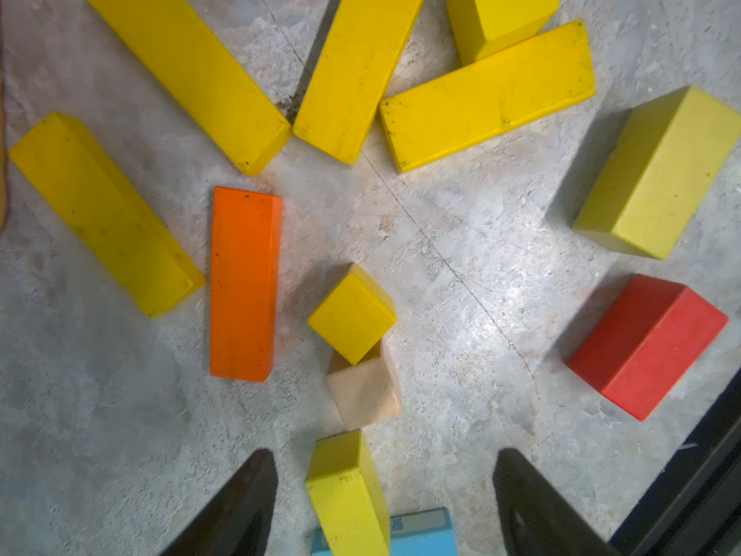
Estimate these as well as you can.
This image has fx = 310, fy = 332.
With the camera's leftward direction counted as positive, is the sideways correction the gripper needs to line up with the seemingly short yellow block at (61, 158) positive or negative? positive
To centre the seemingly short yellow block at (61, 158), which direction would be productive to pan, left or right? left
